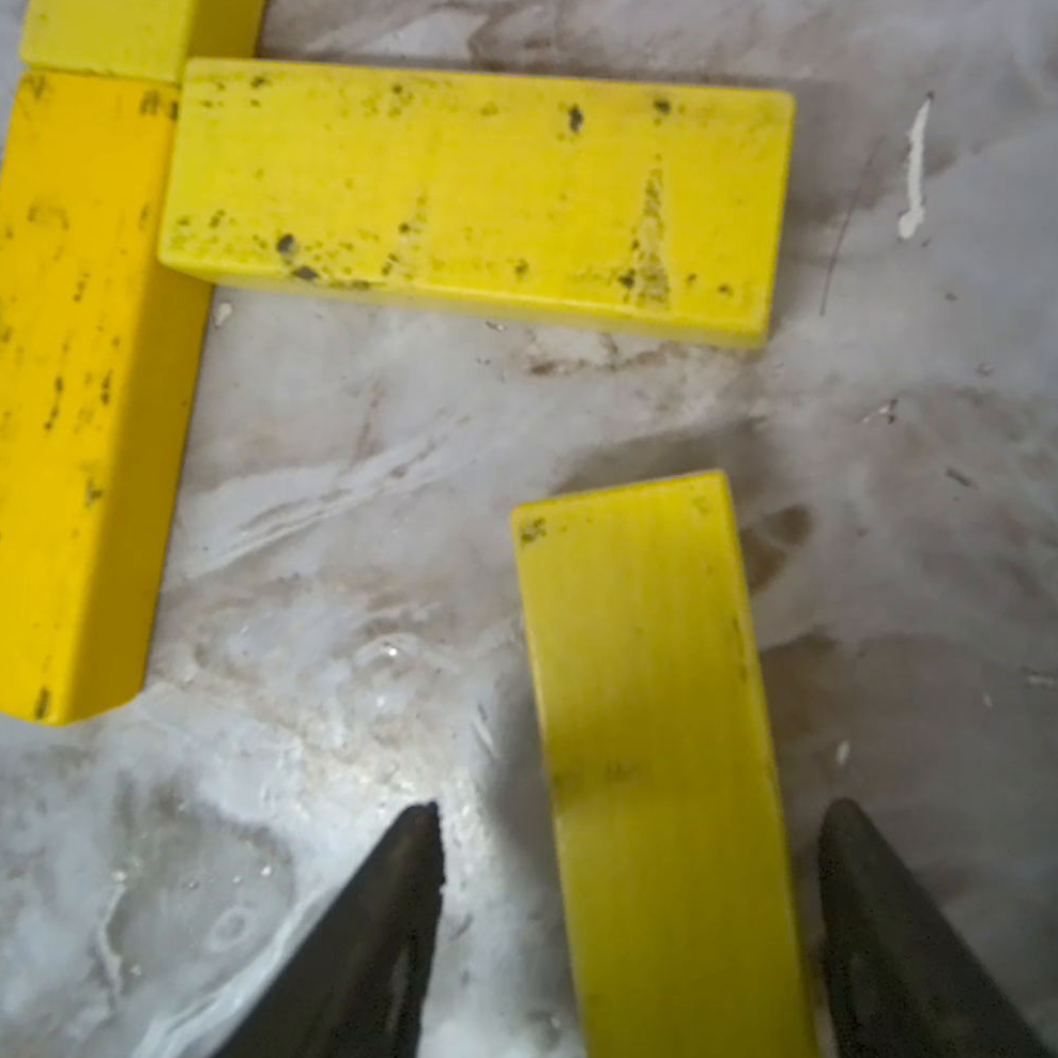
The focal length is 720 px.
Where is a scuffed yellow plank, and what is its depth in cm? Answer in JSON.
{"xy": [478, 195], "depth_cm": 9.8}
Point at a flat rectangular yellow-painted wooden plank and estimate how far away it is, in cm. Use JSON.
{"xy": [655, 740], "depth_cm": 8.7}
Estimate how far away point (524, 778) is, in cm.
10.7
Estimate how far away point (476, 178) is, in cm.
9.8
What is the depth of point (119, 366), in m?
0.105
